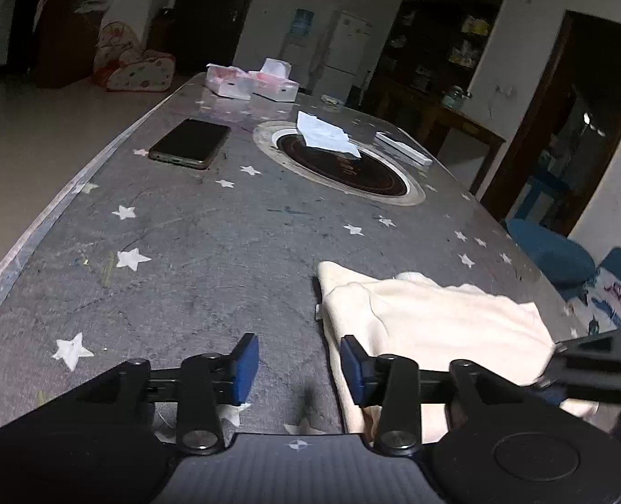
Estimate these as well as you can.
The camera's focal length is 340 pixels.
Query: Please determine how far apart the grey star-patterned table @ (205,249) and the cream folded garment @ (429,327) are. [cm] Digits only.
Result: 19.1
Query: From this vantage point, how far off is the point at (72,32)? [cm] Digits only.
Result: 231.0
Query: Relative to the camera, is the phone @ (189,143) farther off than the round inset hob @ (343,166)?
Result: No
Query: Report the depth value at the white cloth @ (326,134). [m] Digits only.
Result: 0.669
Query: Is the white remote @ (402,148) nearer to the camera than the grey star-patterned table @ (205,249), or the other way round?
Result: grey star-patterned table
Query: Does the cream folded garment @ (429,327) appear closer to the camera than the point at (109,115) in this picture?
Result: Yes
